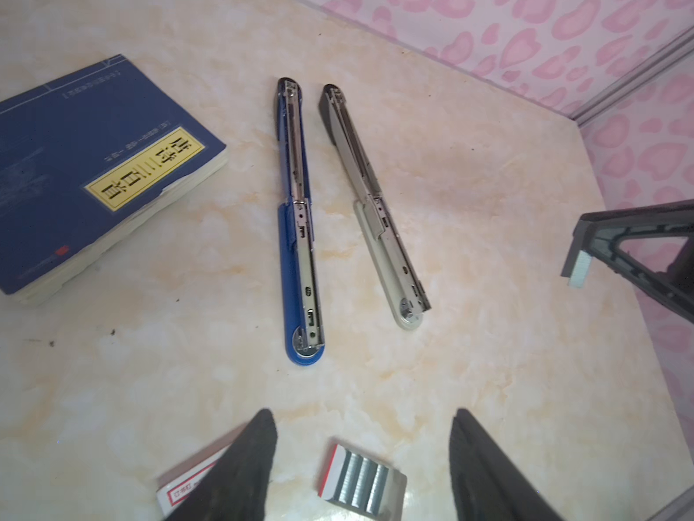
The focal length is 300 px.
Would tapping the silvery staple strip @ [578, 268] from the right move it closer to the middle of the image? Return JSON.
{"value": "yes"}
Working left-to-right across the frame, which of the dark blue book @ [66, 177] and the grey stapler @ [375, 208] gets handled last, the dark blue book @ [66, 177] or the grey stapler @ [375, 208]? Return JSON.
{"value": "the grey stapler"}
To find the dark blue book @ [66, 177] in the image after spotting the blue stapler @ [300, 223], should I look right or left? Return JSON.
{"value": "left"}
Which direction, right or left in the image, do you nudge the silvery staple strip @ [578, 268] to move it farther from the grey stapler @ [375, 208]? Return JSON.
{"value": "right"}
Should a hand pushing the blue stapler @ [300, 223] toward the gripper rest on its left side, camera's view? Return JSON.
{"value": "yes"}
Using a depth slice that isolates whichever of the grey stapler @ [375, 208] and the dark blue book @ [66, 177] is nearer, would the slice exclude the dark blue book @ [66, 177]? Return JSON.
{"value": "no"}
